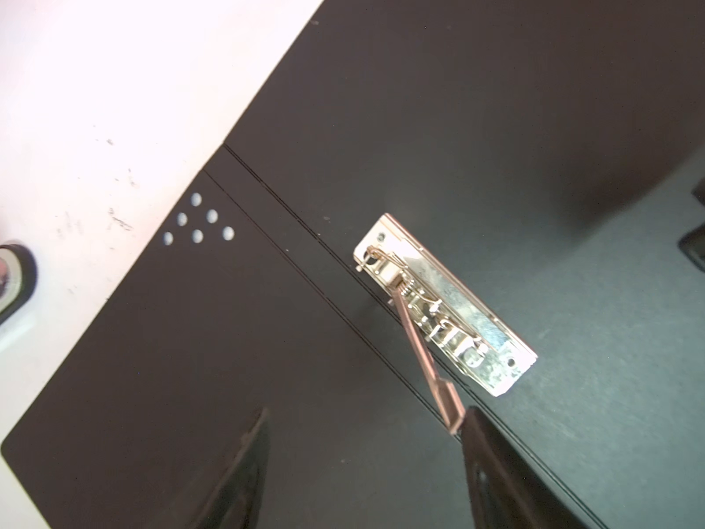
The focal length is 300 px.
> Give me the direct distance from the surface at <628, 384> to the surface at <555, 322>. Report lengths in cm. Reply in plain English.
Straight-line distance, the surface at <628, 384> to the surface at <555, 322>: 3.9 centimetres.
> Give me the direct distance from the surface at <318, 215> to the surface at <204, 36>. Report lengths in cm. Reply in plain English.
Straight-line distance, the surface at <318, 215> to the surface at <204, 36>: 13.5 centimetres.
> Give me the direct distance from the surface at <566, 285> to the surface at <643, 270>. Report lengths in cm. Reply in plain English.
Straight-line distance, the surface at <566, 285> to the surface at <643, 270>: 3.3 centimetres.
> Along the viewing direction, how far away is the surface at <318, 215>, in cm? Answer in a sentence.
The photo places the surface at <318, 215> at a depth of 16.8 centimetres.
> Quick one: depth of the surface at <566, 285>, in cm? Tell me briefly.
The surface at <566, 285> is at a depth of 13.9 centimetres.
